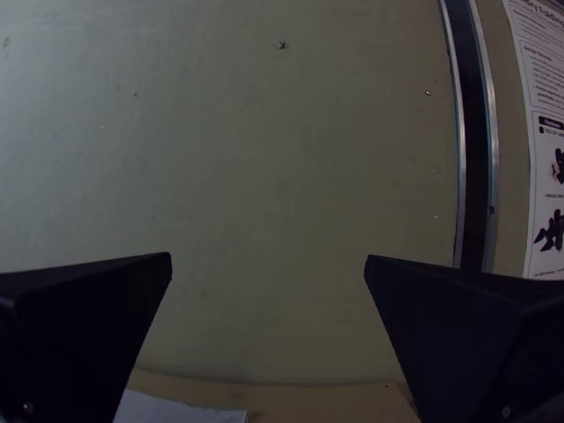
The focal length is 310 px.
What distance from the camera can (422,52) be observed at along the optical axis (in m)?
0.546

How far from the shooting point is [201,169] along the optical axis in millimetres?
545

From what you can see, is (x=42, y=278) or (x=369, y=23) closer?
(x=42, y=278)

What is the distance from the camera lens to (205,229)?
0.548 m

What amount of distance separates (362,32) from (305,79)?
0.170 m

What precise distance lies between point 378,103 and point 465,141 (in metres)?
0.204

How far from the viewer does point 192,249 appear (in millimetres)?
548

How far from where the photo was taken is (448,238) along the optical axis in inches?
22.06

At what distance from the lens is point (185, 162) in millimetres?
544

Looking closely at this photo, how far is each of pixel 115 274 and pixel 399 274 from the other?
0.259ft

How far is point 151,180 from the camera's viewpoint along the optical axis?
0.543 m

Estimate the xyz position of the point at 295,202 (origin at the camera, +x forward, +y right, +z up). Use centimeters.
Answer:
(55.0, 2.4, 1.7)

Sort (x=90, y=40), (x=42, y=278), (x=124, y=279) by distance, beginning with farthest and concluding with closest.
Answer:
(x=90, y=40) > (x=124, y=279) > (x=42, y=278)

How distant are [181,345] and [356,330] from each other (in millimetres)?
342

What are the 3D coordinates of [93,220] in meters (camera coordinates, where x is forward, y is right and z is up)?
(0.541, -0.379, -0.025)

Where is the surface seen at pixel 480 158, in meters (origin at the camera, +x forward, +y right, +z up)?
(0.541, 0.415, 0.099)

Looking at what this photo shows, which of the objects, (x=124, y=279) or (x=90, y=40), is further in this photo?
(x=90, y=40)

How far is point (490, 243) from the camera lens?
54.1cm

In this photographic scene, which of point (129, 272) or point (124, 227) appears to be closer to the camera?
point (129, 272)

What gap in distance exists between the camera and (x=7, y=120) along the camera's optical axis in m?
0.525

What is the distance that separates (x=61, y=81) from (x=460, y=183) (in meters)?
0.899

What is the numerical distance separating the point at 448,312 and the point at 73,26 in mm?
852

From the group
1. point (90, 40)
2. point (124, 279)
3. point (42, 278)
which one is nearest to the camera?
point (42, 278)
